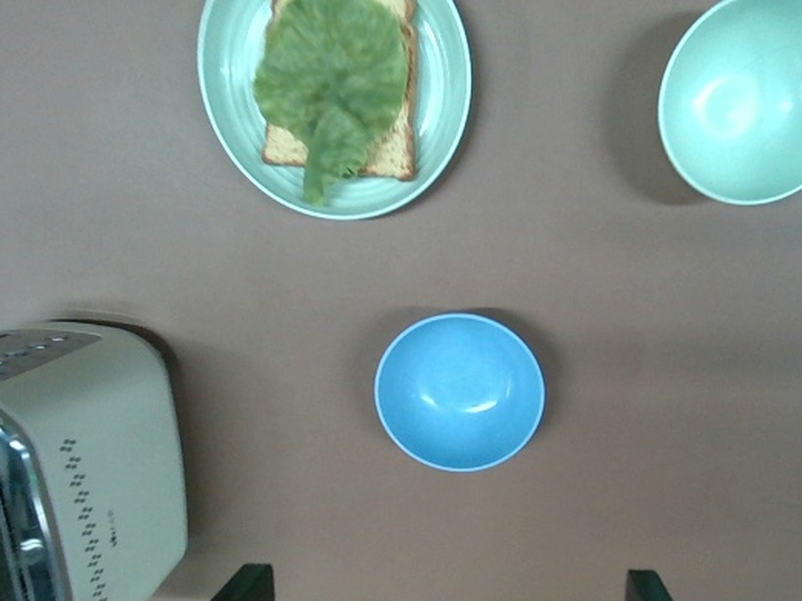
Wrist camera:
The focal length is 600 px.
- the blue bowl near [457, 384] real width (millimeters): 137
